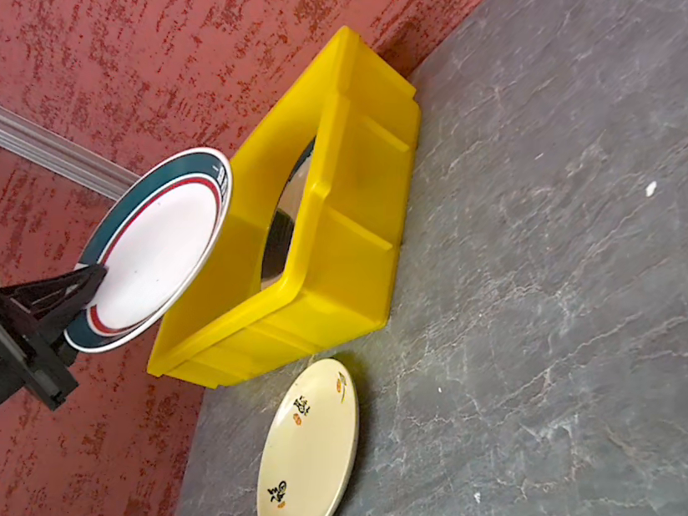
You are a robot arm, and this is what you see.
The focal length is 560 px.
Between the point at 364,383 and the point at 88,419, how much farther out is the latter? Use a full sentence.
The depth of the point at 88,419 minus the depth of the point at 364,383 comes out to 30.2 cm.
Depth of the point at 277,477 from the viewer? Use a full sentence.
Seen from the camera, the point at 277,477 lies at a depth of 49.5 cm.
Length of the straight line joining the plastic bin at 346,268 and the point at 540,61? Use a full sentence.
The 3D distance between the plastic bin at 346,268 and the point at 540,61 comes to 20.1 cm.
Taking depth into account, what's the distance between the point at 193,198 and the point at 306,282? Use a full sentence.
The Euclidean distance from the point at 193,198 to the point at 306,282 measures 13.9 cm.
